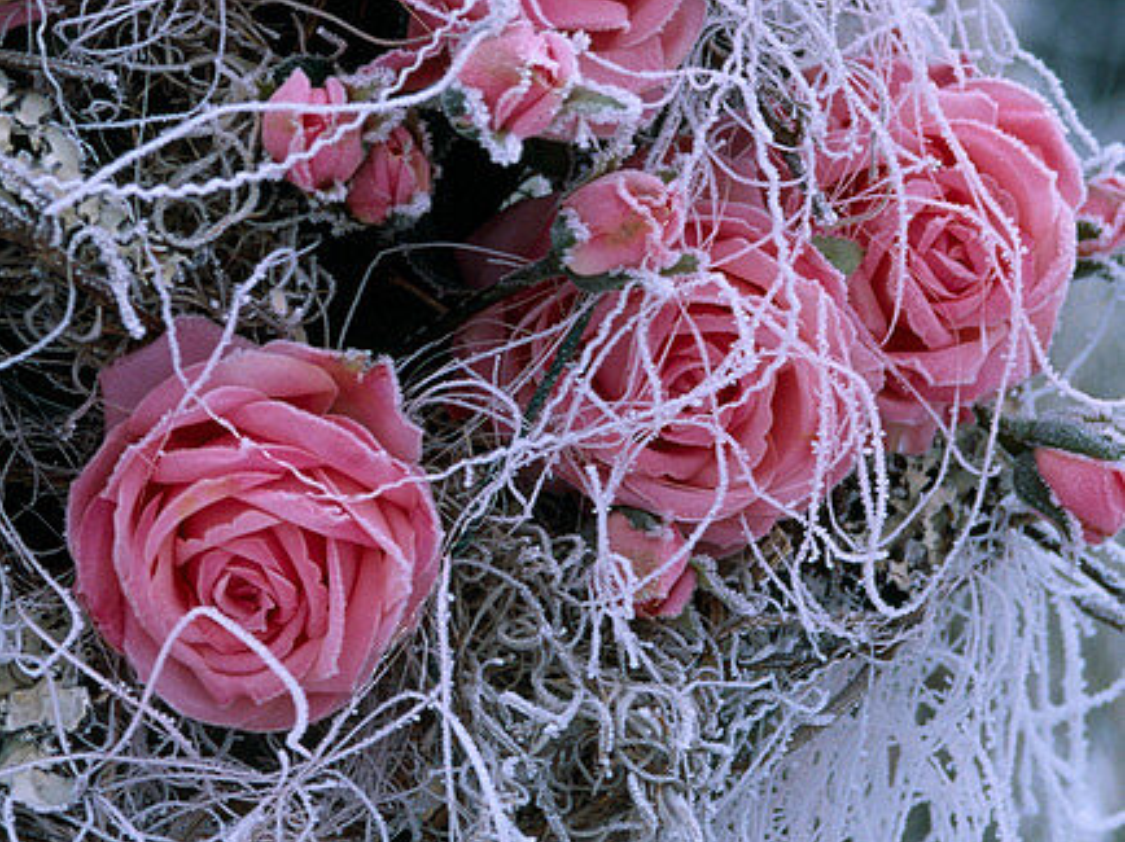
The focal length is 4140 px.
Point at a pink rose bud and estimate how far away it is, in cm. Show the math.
Location: (255, 527)
Edge pixels: (213, 325), (276, 734)
Apparent size = sqrt((276 - 213)^2 + (734 - 325)^2) = 414 px
Real size ≈ 6.8 cm
Depth = focal length * real size / apparent size = 4140 * 6.8 / 414 = 68.0 cm
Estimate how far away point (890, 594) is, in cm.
76.7
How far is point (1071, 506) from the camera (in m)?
0.764
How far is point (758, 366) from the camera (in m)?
0.708
